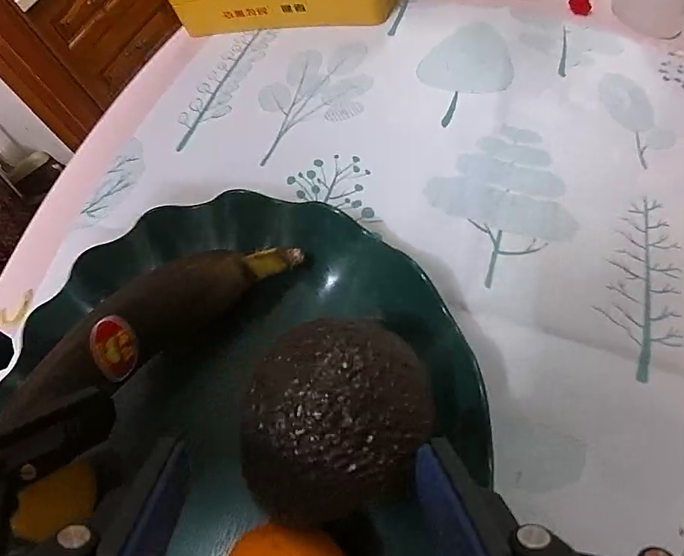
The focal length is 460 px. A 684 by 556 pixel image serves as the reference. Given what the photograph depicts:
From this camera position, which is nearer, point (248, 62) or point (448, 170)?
point (448, 170)

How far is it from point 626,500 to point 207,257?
20.0 centimetres

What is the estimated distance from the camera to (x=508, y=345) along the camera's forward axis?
0.578 ft

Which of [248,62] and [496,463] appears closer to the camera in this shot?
[496,463]

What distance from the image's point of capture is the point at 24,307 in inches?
9.83

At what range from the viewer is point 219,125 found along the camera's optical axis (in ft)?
0.914

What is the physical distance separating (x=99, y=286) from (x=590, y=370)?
233 millimetres

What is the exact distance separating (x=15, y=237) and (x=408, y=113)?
1.162 m

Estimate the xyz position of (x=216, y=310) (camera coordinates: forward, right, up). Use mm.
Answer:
(191, -54, -14)

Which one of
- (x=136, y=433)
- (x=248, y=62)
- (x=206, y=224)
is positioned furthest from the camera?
(x=248, y=62)

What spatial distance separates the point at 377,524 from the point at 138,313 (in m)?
0.125

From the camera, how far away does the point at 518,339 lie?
6.95 inches

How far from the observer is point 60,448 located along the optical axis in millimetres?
102

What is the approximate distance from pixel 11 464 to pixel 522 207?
221 mm

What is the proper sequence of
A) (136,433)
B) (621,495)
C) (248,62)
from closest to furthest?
(621,495) < (136,433) < (248,62)

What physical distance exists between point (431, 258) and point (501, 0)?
23.8cm

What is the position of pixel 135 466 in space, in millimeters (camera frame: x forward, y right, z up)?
(177, -92, -83)

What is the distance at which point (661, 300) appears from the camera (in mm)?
169

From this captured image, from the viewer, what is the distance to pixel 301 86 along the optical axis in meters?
0.278

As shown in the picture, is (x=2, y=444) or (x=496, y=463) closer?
(x=2, y=444)

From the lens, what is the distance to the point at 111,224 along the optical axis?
26.1cm

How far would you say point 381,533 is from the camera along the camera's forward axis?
0.476ft

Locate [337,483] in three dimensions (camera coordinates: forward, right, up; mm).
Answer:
(118, 0, -56)
